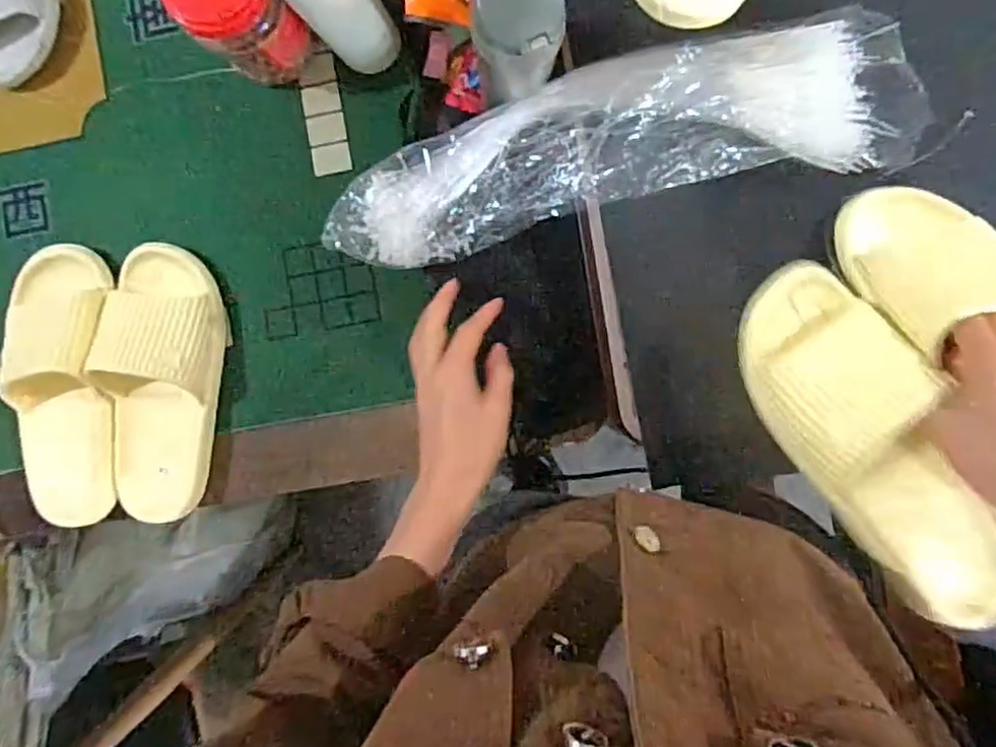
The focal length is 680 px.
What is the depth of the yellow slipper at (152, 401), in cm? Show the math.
Edges: (172, 244), (133, 518)
True size across the view ≈ 26.7 cm
Apparent size = sqrt((172 - 133)^2 + (518 - 244)^2) = 277 px
Depth = focal length * true size / apparent size = 680 * 26.7 / 277 = 65.5 cm
